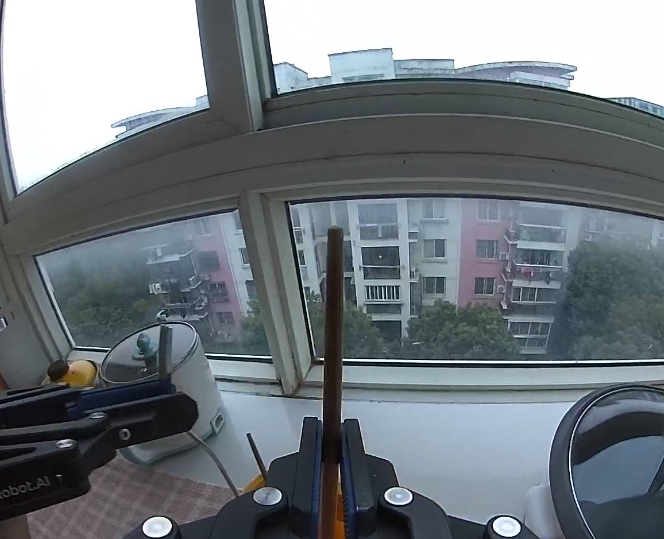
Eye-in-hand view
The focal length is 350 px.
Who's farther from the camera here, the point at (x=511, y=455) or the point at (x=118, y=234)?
the point at (x=118, y=234)
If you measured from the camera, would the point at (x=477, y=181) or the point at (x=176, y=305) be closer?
the point at (x=477, y=181)
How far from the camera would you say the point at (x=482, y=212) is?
46.0 cm
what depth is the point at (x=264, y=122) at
44.7 cm
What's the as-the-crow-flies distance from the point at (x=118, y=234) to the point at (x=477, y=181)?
60.3 cm
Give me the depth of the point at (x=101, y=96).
46.4 cm
